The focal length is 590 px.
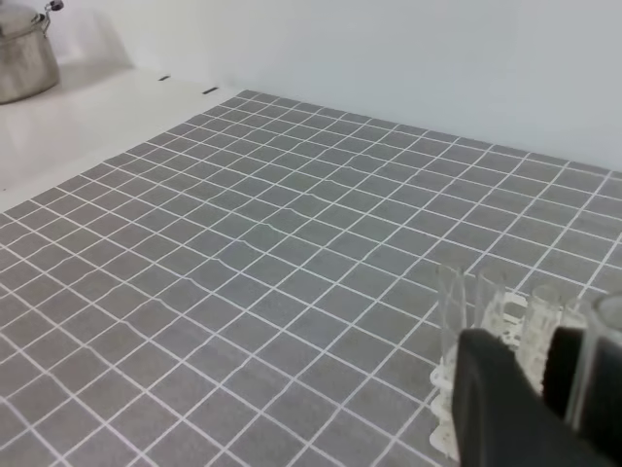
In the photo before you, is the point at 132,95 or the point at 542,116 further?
the point at 132,95

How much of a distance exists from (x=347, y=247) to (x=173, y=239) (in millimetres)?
196

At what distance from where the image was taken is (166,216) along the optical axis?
2.291ft

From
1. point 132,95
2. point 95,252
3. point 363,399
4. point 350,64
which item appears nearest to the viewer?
point 363,399

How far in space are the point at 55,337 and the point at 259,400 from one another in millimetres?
212

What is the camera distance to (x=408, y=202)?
665mm

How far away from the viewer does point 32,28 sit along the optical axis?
3.732 feet

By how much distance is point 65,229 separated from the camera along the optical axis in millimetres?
699

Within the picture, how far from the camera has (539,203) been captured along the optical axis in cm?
63.9

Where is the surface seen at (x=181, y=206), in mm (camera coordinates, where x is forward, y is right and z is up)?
(715, -144, 53)

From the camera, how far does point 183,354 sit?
0.505m

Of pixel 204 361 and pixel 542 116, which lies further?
pixel 542 116

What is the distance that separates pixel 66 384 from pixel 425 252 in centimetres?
34.8

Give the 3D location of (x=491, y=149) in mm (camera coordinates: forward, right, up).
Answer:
(750, 241, 127)

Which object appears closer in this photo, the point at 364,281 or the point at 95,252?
the point at 364,281

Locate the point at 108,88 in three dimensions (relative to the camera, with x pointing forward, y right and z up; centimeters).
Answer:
(112.4, -36.3, 30.6)

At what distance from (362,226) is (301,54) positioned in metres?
0.379

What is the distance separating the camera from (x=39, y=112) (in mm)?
1057

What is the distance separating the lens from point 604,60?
0.626 metres

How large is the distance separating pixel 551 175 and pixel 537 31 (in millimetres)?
160

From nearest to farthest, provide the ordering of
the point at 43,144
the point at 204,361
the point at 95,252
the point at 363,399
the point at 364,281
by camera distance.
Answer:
the point at 363,399, the point at 204,361, the point at 364,281, the point at 95,252, the point at 43,144

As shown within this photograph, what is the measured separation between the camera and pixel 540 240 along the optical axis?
0.584 m

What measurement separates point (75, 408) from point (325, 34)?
0.611 meters
